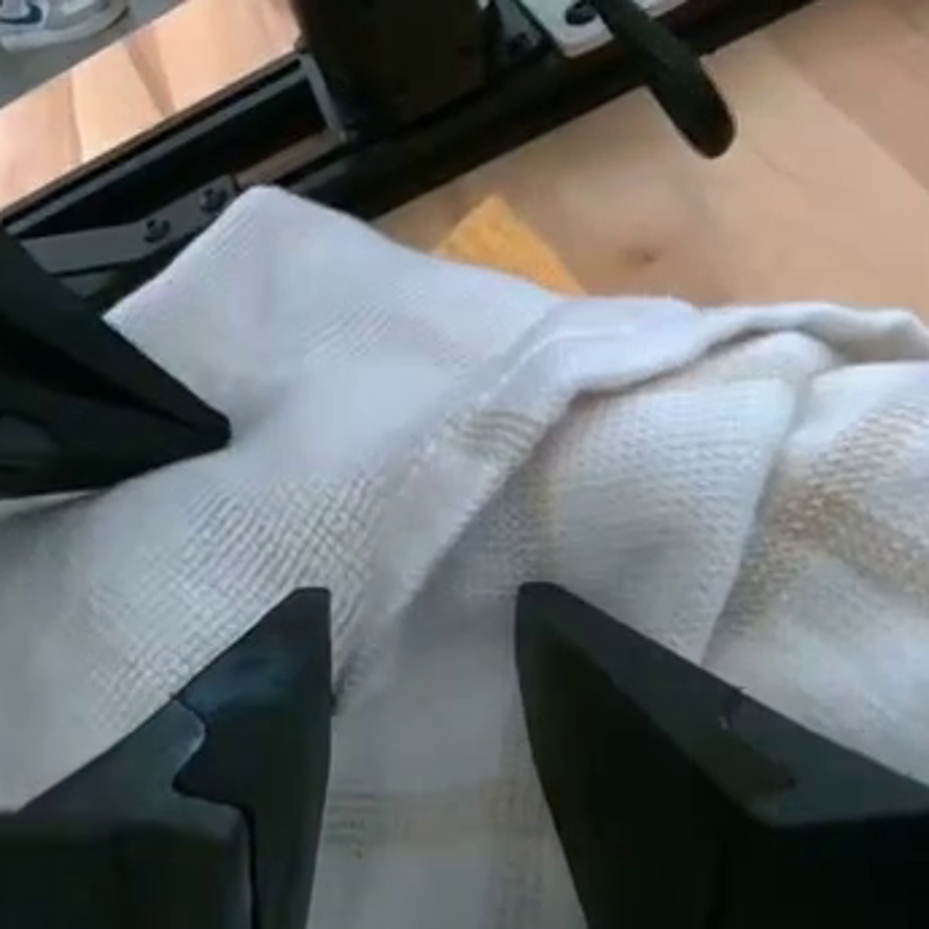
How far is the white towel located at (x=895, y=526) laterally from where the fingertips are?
right 6.4 cm
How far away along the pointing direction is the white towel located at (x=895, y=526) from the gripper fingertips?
1.1 cm
